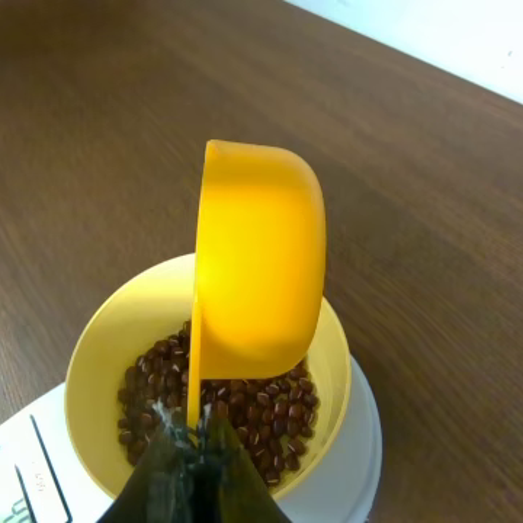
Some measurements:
Question: Do you know how wide the orange-yellow plastic scoop is?
Answer: 28 millimetres

Question: Please tell me how long the orange-yellow plastic scoop is.
Answer: Estimated 54 millimetres.

Question: Distance between the orange-yellow plastic scoop seen at (262, 212) and the scale seen at (18, 480) please
Answer: I'd say 221 millimetres.

Question: What is the depth value of the scale seen at (18, 480)?
Answer: Maybe 247 millimetres.

